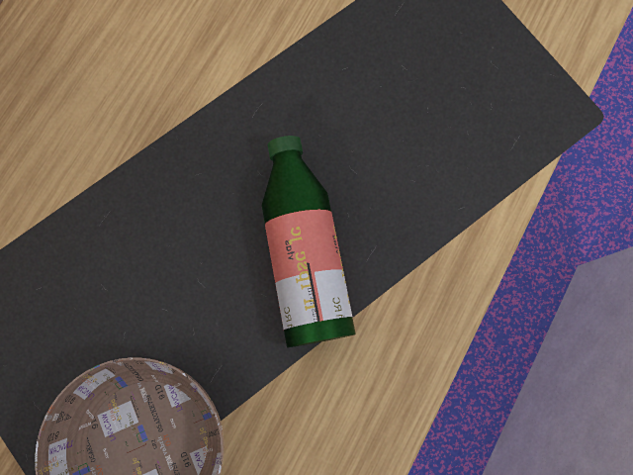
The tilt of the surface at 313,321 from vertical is 81°.
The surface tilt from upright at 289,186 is 64°.
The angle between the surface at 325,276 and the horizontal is 26°.
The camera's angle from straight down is 11°.
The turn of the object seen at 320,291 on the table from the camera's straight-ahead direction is 14°.
